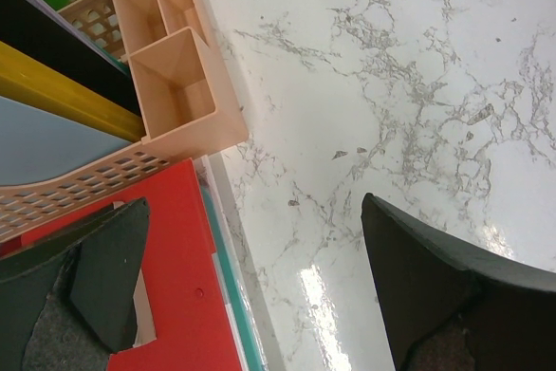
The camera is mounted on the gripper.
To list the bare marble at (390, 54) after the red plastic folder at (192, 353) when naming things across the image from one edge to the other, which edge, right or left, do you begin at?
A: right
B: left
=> B
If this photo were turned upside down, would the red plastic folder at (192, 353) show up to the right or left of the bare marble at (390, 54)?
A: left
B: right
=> B
